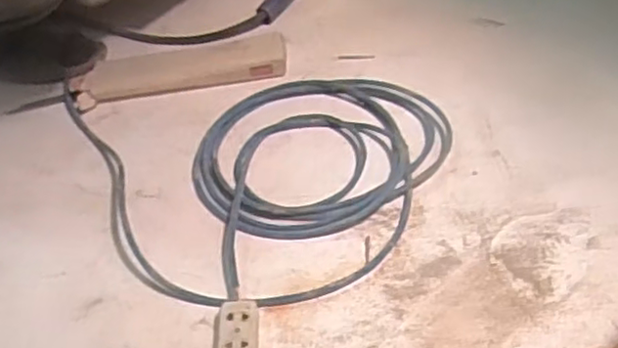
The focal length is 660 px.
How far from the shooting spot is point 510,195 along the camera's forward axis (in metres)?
0.860

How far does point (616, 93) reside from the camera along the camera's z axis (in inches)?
41.01

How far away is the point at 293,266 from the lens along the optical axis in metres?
0.794

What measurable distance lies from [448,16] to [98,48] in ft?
2.075

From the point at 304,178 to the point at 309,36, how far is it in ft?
1.190

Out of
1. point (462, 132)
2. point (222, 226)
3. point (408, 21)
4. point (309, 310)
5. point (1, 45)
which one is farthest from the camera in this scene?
point (408, 21)

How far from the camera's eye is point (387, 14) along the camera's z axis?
121.4 centimetres

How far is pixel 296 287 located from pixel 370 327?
0.099m

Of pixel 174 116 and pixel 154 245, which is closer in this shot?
pixel 154 245

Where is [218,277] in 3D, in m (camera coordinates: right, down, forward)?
(-0.108, 0.123, 0.790)

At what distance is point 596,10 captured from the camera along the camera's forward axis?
4.067 feet

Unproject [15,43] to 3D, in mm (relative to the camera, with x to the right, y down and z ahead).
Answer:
(-483, -214, 1084)

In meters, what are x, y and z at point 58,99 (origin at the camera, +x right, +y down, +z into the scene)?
(-0.407, -0.121, 1.072)

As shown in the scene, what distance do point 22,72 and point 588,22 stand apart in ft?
3.313

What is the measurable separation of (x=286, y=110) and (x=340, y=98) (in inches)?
3.39

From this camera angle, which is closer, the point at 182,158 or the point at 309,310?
the point at 309,310

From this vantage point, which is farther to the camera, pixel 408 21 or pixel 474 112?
pixel 408 21

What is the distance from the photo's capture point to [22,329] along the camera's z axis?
761 mm

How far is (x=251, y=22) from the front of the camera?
3.968ft

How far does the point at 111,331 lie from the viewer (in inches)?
29.38

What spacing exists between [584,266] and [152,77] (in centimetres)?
70.1

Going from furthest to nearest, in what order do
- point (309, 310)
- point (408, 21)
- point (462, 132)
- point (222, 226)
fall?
point (408, 21)
point (462, 132)
point (222, 226)
point (309, 310)

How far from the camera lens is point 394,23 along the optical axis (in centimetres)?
120.5
